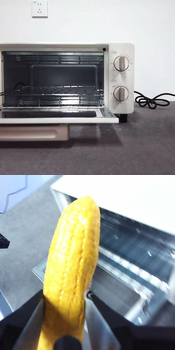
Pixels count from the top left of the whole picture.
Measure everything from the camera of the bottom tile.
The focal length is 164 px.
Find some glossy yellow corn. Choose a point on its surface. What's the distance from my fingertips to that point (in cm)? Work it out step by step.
Where the fingertips would meet: at (64, 293), depth ≈ 13.4 cm
Glossy yellow corn: at (71, 266), depth ≈ 11.0 cm
Forward = object depth - fingertip depth = 11.0 - 13.4 = -2.4 cm
Right of the fingertips ≈ 0.4 cm
Down from the fingertips ≈ -2.3 cm
Straight-line distance = √(forward² + right² + down²) = √((-2.4)² + 0.4² + (-2.3)²) = 3.3 cm
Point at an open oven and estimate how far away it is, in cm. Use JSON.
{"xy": [135, 247], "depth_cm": 44.5}
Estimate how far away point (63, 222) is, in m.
0.116
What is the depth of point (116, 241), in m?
0.472
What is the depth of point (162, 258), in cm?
40.6
